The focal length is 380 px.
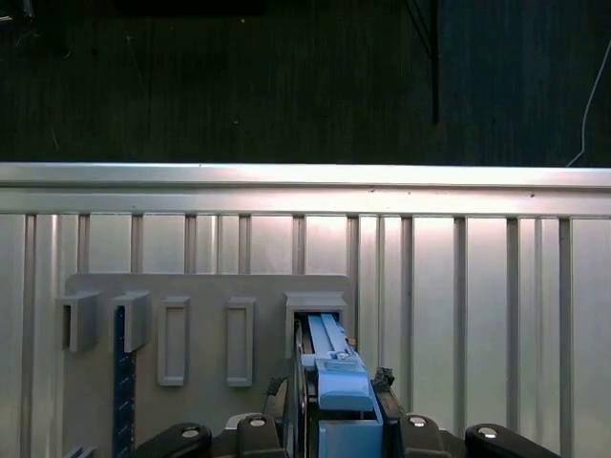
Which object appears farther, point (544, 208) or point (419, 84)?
point (419, 84)

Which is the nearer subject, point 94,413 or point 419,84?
point 94,413

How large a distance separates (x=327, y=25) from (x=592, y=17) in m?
0.809

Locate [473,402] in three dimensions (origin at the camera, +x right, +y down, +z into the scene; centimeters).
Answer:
(12.3, 12.4, 27.5)

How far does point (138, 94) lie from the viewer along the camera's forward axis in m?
1.092

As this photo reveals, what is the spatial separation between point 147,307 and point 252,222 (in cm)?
9.4

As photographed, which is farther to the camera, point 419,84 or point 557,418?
point 419,84

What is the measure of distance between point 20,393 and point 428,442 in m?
0.300

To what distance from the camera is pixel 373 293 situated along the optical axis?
27.6 cm

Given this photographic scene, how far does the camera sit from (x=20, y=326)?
0.272 meters

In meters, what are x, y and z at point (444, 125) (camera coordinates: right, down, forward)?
(0.408, -0.317, 1.105)

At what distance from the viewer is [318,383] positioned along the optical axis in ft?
0.422

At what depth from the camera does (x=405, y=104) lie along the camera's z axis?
109.9 centimetres

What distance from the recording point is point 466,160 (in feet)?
3.626

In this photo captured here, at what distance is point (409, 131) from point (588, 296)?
35.25 inches

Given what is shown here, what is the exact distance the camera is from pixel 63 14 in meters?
1.093

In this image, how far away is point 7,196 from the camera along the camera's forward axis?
0.274 meters

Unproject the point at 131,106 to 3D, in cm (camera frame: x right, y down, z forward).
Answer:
(-50.8, -37.0, 109.2)

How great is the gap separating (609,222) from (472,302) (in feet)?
0.393

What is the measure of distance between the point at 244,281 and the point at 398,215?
0.398 feet

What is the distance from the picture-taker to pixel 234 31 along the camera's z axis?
109.1 cm
